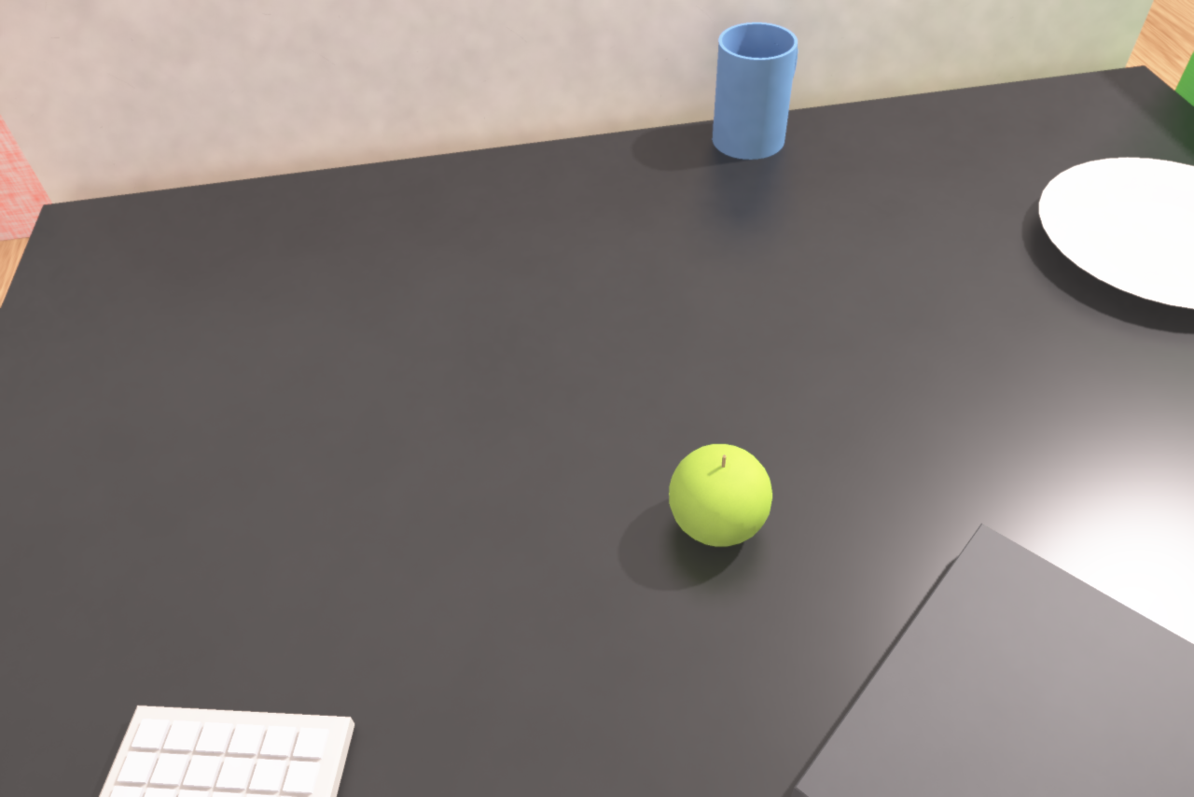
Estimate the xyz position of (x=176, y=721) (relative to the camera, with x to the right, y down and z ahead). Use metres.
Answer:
(-0.244, 0.188, 0.522)

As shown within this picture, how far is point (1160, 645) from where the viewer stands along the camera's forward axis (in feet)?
1.700

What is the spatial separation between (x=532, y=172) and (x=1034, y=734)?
2.180 feet

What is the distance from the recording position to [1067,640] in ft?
1.713

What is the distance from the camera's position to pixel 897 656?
1.705ft

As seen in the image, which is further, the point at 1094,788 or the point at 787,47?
the point at 787,47

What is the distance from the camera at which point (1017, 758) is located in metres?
0.479

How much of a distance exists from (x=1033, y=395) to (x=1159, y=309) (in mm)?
161

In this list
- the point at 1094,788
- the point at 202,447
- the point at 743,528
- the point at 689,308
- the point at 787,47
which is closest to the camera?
the point at 1094,788

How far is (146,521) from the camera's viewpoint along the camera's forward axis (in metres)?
0.639

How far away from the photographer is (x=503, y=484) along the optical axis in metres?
0.649

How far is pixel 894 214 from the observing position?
0.843 metres

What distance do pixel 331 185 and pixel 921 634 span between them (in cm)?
69.4

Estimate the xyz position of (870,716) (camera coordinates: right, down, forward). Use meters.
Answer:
(0.152, 0.176, 0.497)

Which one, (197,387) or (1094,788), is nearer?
(1094,788)

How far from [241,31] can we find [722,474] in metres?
0.643

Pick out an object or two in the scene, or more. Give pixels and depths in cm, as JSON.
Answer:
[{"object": "mug", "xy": [753, 89], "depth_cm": 85.5}]

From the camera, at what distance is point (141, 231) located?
86.9 centimetres
